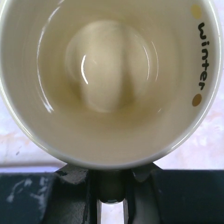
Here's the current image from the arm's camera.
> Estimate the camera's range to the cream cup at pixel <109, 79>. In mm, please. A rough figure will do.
Approx. 145 mm
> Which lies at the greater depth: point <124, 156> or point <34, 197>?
Point <124, 156>
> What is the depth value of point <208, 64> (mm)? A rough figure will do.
Approx. 76 mm
